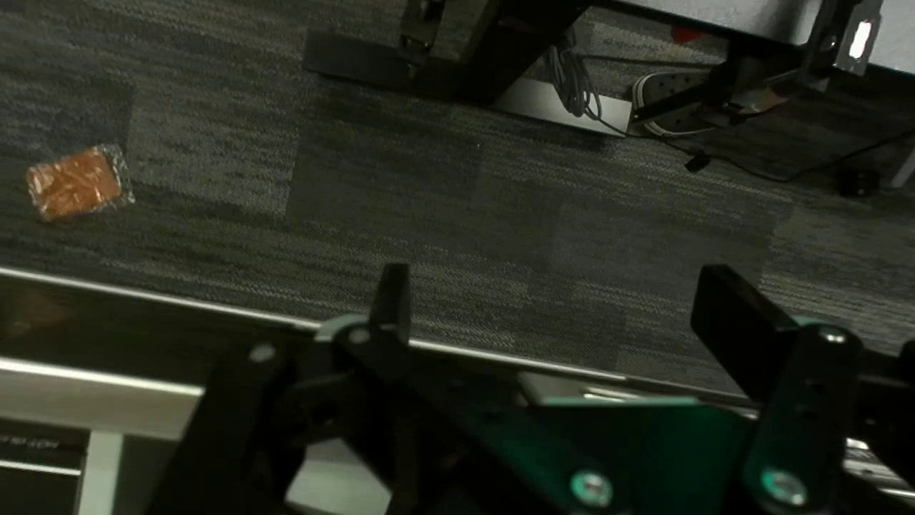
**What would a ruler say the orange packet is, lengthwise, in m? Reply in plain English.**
The true length of the orange packet, not its pixel size, is 0.203 metres.

